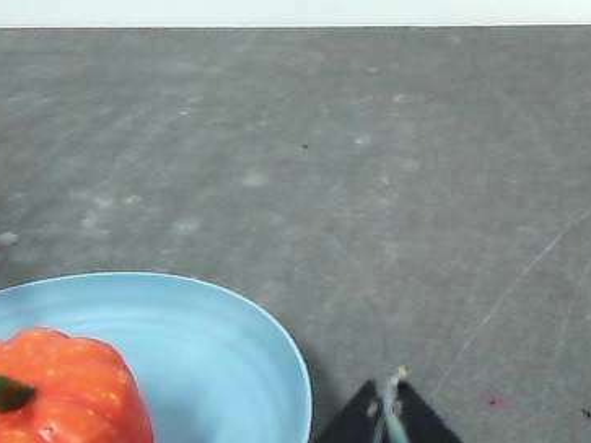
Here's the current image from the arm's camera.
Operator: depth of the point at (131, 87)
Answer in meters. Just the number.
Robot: 0.646
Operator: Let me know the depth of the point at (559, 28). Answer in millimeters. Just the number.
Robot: 692
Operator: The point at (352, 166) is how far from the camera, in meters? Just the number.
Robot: 0.480
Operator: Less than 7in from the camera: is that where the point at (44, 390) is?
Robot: no
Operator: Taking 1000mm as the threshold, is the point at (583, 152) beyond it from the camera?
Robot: no
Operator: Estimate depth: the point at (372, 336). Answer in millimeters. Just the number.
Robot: 331
